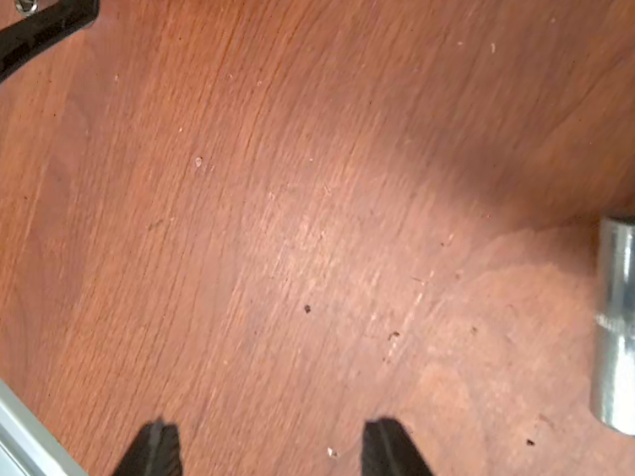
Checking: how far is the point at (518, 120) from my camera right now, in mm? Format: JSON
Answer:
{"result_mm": 158}
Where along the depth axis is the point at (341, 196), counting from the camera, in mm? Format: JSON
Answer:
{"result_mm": 185}
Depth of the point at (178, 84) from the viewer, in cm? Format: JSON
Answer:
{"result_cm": 20.3}
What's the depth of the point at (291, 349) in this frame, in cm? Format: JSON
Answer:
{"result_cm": 20.3}
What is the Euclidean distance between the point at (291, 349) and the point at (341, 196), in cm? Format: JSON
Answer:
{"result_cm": 5.4}
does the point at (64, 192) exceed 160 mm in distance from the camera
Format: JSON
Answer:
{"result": true}
